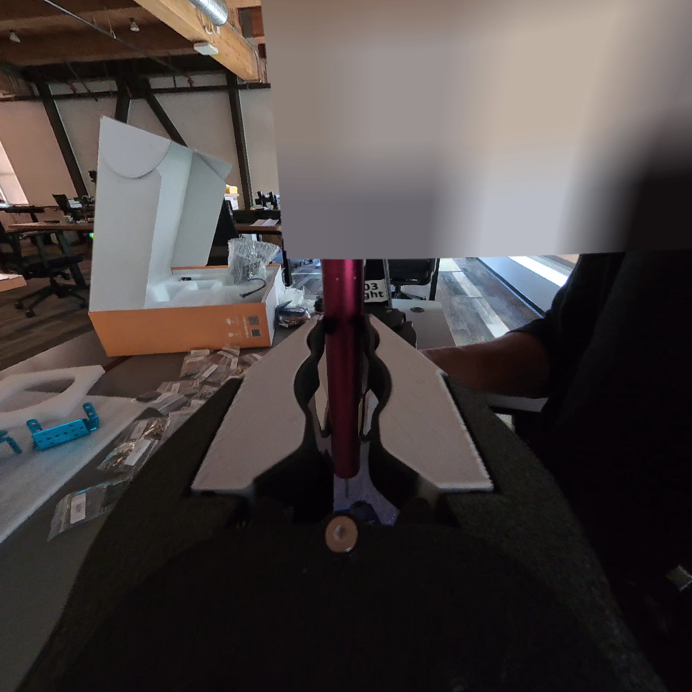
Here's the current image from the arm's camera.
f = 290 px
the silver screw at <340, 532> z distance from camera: 0.052 meters
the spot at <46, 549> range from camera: 0.238 meters
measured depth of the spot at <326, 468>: 0.296 meters
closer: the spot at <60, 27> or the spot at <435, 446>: the spot at <435, 446>
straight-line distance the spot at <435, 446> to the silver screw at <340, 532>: 0.031 meters
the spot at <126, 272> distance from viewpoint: 0.456 meters
